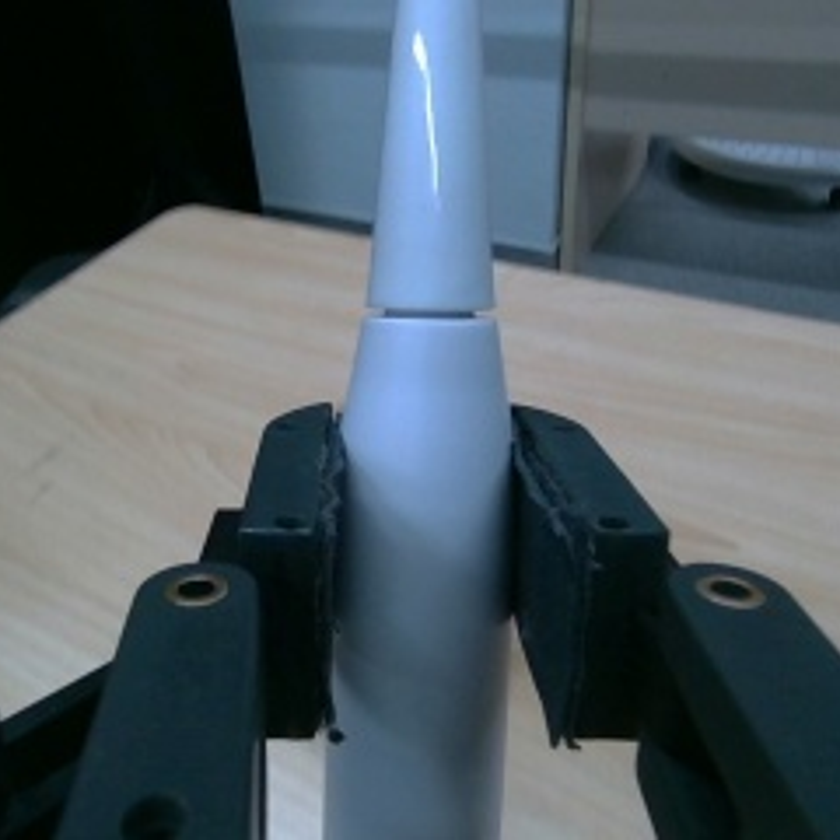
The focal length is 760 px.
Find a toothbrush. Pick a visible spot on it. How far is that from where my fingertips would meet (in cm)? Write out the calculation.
Where the fingertips would meet: pixel (415, 464), depth ~ 11.2 cm
Toothbrush: pixel (421, 526), depth ~ 9.2 cm
Forward = object depth - fingertip depth = 9.2 - 11.2 = -2.0 cm
Right of the fingertips ~ -0.1 cm
Down from the fingertips ~ 0.6 cm
Total distance = sqrt(forward**2 + right**2 + down**2) = sqrt((-2.0)**2 + (-0.1)**2 + 0.6**2) = 2.1 cm
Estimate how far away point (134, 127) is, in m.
1.490
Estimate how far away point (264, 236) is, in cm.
59.7
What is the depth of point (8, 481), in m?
0.411
